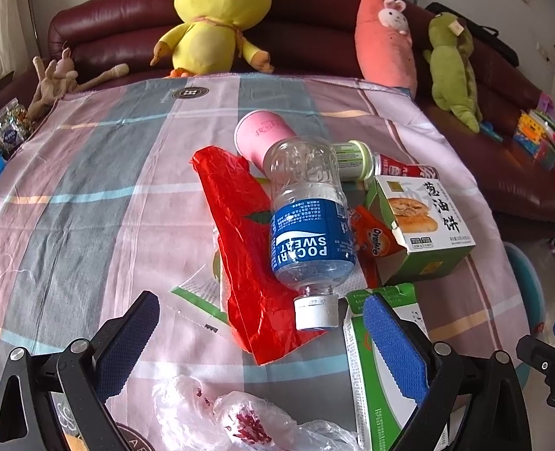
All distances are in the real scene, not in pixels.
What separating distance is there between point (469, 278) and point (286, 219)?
0.845ft

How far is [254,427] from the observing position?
120mm

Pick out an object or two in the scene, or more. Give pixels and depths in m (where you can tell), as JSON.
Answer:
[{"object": "yellow chick plush", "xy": [217, 13], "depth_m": 0.555}, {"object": "pink cup", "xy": [262, 136], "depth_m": 0.253}, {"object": "pink plush", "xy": [387, 33], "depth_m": 0.648}, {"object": "jar", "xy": [12, 128]}, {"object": "green plush", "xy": [453, 62]}, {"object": "empty Pocari Sweat bottle", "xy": [309, 226], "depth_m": 0.169}]

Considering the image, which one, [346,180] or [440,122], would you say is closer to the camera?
[346,180]

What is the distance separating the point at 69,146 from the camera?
33.2 cm

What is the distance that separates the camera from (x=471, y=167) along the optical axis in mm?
593

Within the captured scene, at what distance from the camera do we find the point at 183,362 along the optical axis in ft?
0.560

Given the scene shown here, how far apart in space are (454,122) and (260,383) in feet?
3.322

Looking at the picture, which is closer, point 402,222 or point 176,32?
point 402,222

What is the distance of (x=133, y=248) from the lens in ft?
0.751

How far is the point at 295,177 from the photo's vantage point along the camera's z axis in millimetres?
210

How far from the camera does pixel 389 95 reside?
51.2 centimetres

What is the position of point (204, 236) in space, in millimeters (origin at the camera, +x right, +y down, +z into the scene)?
(-75, 11, 249)

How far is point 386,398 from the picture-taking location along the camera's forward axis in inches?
5.53

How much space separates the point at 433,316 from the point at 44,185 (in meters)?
0.565

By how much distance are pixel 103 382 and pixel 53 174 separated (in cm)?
41.6

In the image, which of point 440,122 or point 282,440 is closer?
point 282,440

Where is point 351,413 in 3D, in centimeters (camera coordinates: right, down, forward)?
(6.4, 15.2, 15.7)
